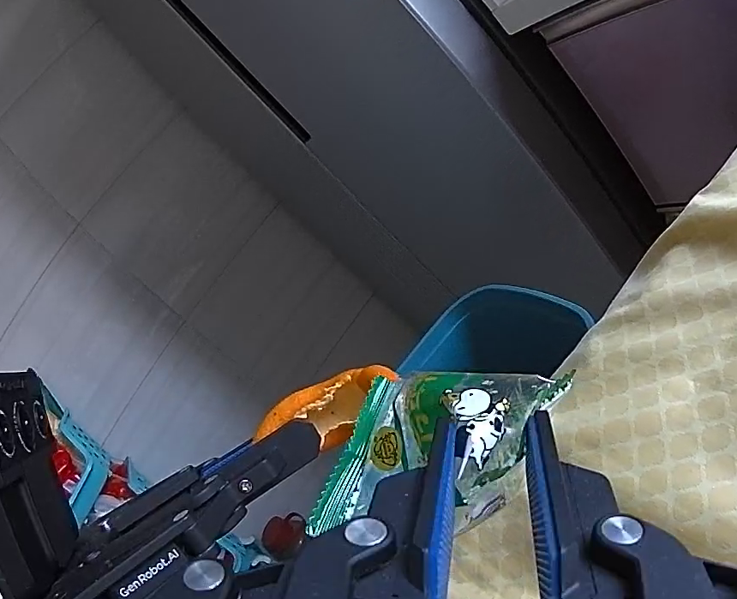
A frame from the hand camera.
Q: Along the viewing direction, how far away is the spot at pixel (225, 146)? Give it in feet. Round it. Answer in JSON.
A: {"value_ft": 4}
Q: Say how far the spot at pixel (176, 228) is from the spot at pixel (480, 399). Give it in feet. Round it. Answer in JSON.
A: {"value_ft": 4}
Q: am i right that the spot at pixel (278, 545) is further from camera than the spot at pixel (482, 321)
Answer in JSON.
A: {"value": true}
Q: Please compute the straight-line distance between the spot at pixel (278, 545) and the spot at pixel (74, 150). Give it in feet. Round it. Answer in JSON.
A: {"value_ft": 4}
Q: The spot at pixel (480, 399) or the spot at pixel (536, 432), farther from camera? Answer in JSON.
A: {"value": "spot at pixel (480, 399)"}
Q: How far does the spot at pixel (74, 150) lie from the point of view of this shot? Give it in feet. Round it. Answer in JSON.
A: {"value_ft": 4}
Q: what depth is the spot at pixel (176, 228) at
Give it in feet. Round it. Answer in JSON.
A: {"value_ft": 4}
